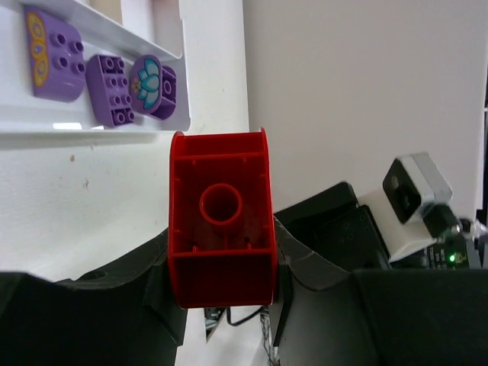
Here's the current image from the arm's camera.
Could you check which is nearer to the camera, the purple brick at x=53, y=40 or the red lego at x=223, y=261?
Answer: red lego
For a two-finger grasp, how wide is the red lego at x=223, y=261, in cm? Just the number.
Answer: 3.4
